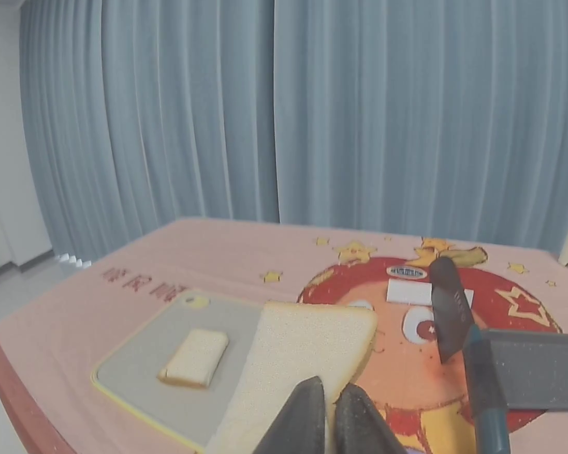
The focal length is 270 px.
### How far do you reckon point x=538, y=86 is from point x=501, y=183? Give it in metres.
0.389

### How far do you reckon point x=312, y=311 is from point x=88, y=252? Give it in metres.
2.773

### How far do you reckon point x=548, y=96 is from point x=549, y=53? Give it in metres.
0.159

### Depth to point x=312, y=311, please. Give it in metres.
0.106

